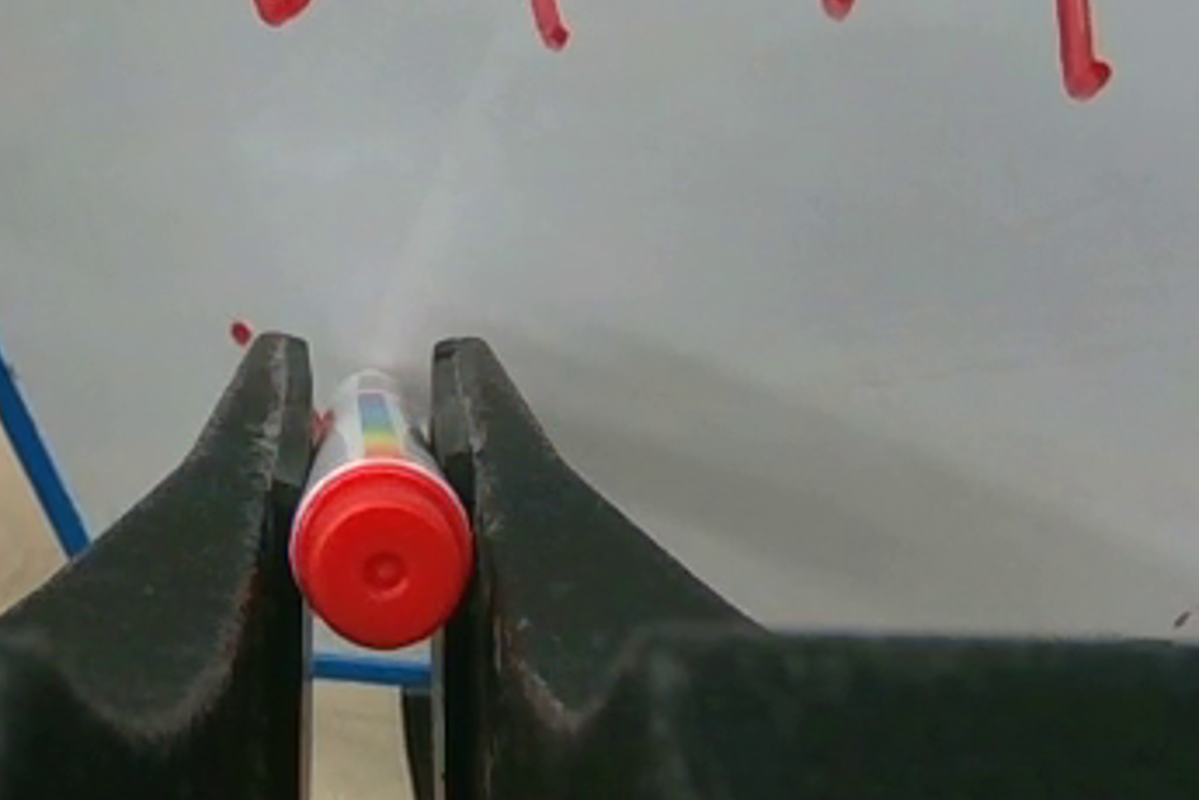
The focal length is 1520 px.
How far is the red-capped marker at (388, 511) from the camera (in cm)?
9.7
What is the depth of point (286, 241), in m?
0.202
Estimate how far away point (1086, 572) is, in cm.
19.8
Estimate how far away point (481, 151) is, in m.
0.186
